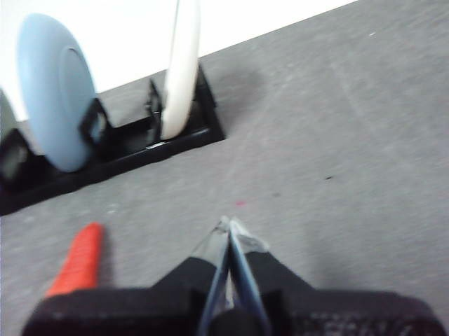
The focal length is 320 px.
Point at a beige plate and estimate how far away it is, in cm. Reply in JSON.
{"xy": [181, 66], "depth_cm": 34.0}
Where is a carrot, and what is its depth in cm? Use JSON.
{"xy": [79, 261], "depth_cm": 29.6}
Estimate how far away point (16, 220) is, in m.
0.40
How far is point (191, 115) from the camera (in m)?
0.44
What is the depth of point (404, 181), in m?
0.28
